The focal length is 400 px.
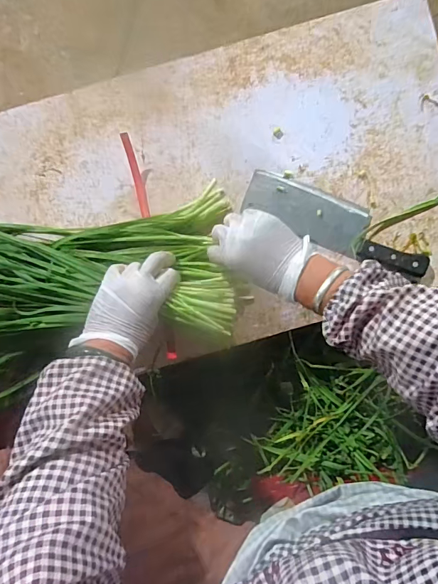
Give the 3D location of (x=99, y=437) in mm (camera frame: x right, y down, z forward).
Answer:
(-111, 138, 371)

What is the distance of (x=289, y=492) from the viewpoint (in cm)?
61.6

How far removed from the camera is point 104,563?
0.315 meters

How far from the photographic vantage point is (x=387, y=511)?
16.32 inches

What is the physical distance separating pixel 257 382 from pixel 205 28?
787mm

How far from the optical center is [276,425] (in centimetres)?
64.2

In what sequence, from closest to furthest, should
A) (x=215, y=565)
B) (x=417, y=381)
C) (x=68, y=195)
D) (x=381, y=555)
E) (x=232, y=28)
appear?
1. (x=381, y=555)
2. (x=417, y=381)
3. (x=215, y=565)
4. (x=68, y=195)
5. (x=232, y=28)

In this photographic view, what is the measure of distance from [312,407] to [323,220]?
29.0 cm

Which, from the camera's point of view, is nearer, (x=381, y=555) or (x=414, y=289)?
(x=381, y=555)

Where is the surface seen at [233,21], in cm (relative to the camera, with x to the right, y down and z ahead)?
(3.7, -59.4, 92.9)

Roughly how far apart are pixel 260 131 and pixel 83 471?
48.0 centimetres

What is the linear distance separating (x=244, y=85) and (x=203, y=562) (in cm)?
61.1

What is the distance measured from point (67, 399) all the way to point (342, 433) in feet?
1.379

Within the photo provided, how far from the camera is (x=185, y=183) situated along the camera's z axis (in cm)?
58.0

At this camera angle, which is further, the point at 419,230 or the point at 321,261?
the point at 419,230

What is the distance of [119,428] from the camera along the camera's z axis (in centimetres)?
39.2

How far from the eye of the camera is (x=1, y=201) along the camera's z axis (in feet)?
1.967

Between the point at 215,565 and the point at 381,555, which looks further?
the point at 215,565

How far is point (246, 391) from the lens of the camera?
2.200ft

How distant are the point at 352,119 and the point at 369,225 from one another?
0.150m

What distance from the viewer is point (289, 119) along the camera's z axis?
57.4 centimetres

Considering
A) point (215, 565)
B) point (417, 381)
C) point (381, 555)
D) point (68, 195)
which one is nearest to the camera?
point (381, 555)

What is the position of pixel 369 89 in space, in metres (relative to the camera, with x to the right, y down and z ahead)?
(0.212, -0.281, 0.566)
